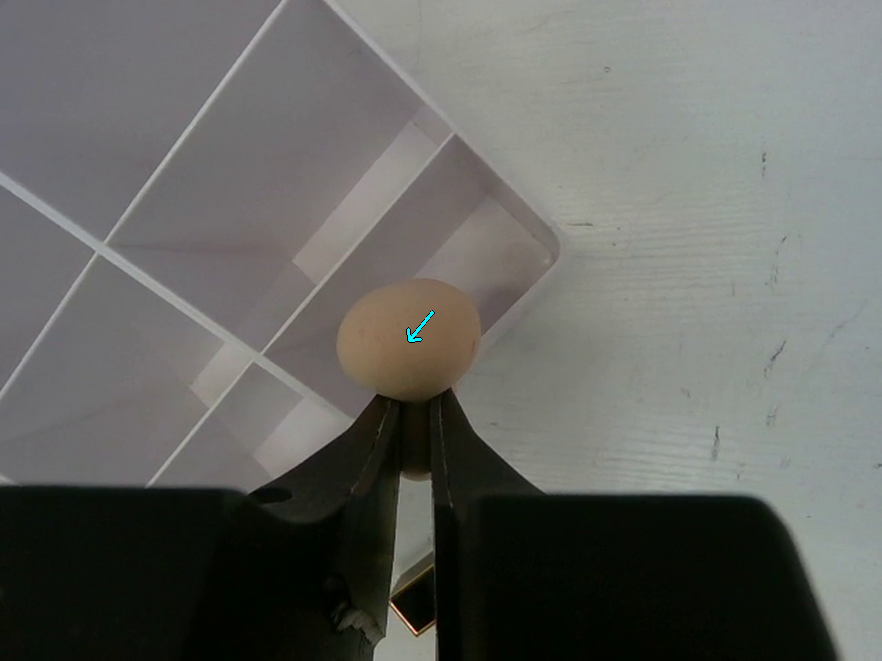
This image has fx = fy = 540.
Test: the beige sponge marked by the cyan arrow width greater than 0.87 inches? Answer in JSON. {"result": true}
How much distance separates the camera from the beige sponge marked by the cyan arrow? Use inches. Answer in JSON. {"result_in": 5.3}
